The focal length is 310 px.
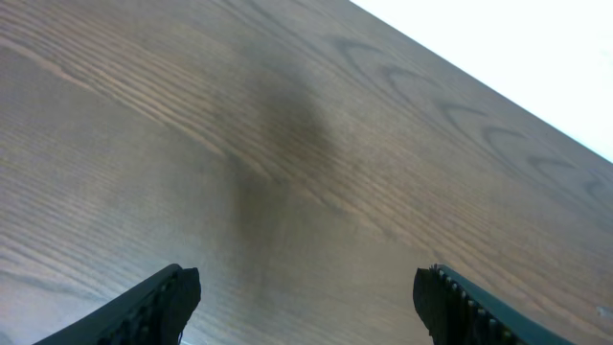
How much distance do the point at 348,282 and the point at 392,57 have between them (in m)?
0.36

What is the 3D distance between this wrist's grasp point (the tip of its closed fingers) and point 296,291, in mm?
272

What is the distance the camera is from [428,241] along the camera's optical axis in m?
0.42

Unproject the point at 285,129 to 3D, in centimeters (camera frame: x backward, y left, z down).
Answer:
(-40.7, 2.9, -5.6)

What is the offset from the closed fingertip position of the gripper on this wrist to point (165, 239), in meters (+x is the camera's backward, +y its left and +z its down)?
(-0.227, 0.148, 0.035)

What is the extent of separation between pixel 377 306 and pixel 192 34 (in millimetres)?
415

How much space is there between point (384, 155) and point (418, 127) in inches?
3.31

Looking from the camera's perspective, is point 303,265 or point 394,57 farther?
point 394,57

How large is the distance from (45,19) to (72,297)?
12.19 inches

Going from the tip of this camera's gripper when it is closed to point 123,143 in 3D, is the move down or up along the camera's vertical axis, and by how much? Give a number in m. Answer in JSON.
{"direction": "up", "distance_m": 0.066}

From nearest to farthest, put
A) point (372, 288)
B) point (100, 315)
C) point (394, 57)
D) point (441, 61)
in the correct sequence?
point (100, 315) → point (372, 288) → point (394, 57) → point (441, 61)

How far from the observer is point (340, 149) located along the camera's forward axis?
0.42m

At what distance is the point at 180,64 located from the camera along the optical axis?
0.39m

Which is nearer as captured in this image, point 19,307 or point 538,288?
point 19,307

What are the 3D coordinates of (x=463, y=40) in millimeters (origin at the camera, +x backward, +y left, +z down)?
(-513, -257, -219)

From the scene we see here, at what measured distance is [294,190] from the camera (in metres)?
0.38

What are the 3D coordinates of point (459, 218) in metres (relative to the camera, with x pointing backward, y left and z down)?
(-0.451, -0.220, 0.067)

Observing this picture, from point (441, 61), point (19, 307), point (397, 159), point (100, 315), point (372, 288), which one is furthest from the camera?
point (441, 61)

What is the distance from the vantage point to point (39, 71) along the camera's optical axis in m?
0.33

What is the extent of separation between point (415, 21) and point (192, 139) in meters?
0.41

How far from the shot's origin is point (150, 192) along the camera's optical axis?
1.089 feet

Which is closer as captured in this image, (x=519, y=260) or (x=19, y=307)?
(x=19, y=307)

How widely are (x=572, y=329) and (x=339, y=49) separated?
1.780 feet

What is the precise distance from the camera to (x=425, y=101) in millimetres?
502

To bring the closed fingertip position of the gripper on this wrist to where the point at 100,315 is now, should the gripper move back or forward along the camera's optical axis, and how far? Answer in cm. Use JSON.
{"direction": "back", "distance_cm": 3.1}

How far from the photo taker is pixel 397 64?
19.95 inches

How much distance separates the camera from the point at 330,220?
1.271ft
